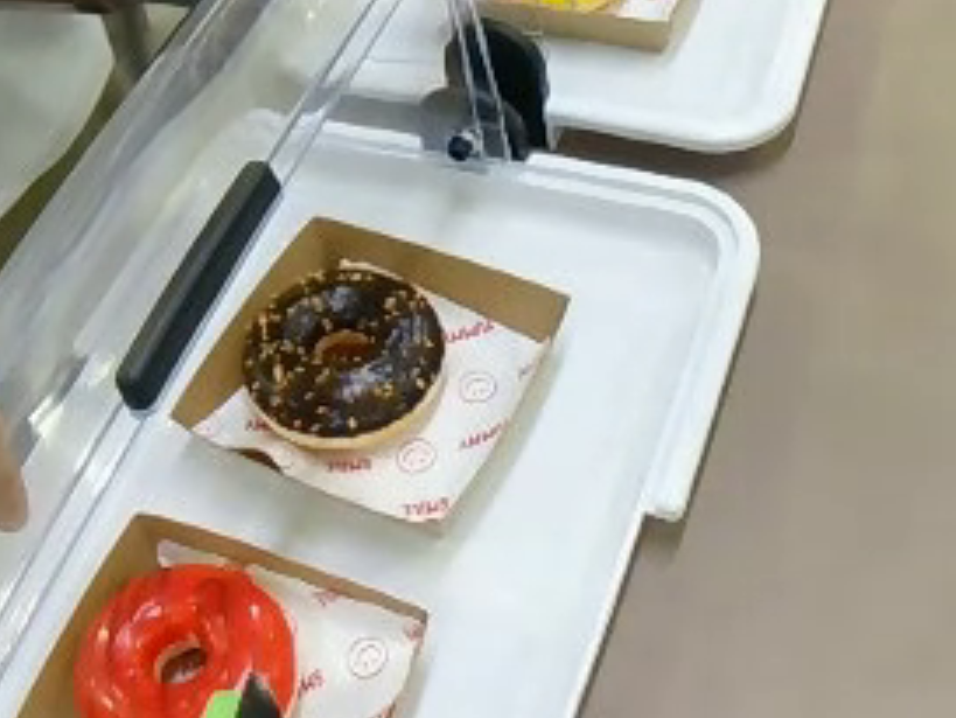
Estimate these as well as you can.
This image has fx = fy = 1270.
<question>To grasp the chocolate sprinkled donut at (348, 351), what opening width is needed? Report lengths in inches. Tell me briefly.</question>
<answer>roughly 3.5 inches</answer>
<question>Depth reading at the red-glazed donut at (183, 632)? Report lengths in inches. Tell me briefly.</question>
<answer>Somewhere near 19.1 inches.</answer>
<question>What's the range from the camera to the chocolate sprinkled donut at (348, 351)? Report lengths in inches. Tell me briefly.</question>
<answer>Looks like 22.4 inches.</answer>
